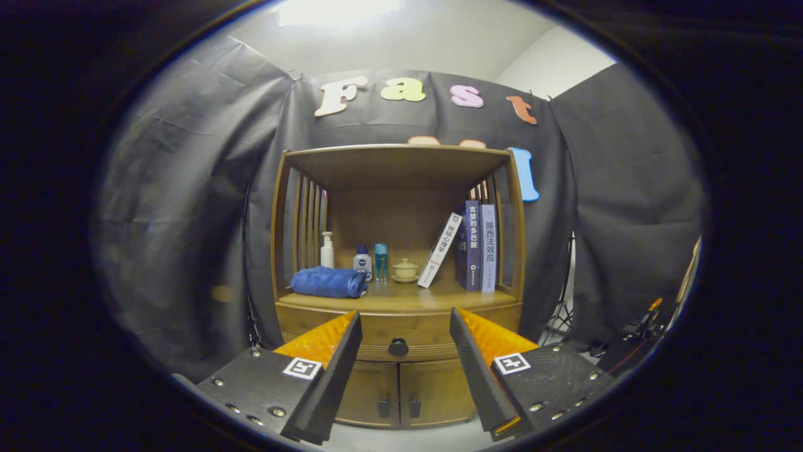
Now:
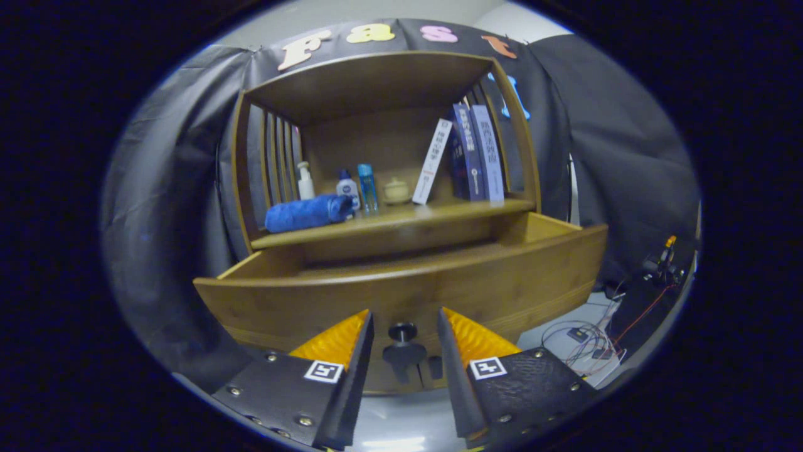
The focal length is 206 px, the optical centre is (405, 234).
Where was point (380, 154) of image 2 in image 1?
[396, 230]
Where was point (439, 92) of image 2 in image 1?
[456, 179]
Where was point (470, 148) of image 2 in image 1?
[473, 245]
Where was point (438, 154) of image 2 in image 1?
[446, 246]
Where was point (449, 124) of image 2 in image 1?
[459, 219]
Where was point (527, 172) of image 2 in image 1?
[516, 273]
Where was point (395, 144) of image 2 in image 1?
[411, 224]
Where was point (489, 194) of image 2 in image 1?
[482, 288]
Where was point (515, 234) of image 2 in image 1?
hidden
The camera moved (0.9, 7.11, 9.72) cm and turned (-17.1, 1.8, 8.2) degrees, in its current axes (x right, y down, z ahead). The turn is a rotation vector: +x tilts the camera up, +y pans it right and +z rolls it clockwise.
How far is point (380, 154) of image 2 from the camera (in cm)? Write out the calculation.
In image 1: (396, 230)
Lens distortion: too large to triangulate
Depth by eye ≈ 59.9 cm
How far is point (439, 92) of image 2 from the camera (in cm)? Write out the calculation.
In image 1: (456, 179)
Lens distortion: too large to triangulate
Depth by eye ≈ 43.9 cm
